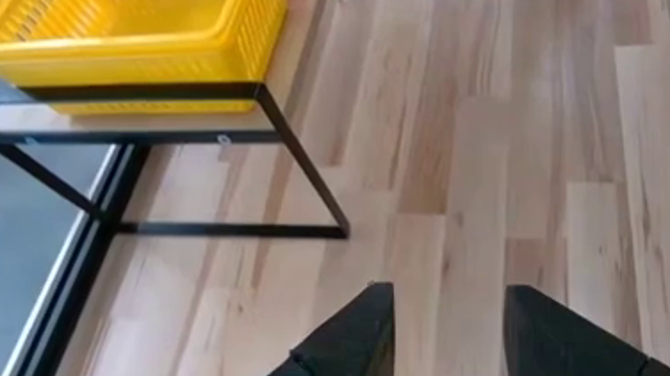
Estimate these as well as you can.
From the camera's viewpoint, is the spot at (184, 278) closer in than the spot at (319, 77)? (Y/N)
Y.

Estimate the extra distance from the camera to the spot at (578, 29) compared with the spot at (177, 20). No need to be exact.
116 millimetres.

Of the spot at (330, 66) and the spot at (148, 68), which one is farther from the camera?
The spot at (330, 66).

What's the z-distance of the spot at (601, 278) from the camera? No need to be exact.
370 millimetres.

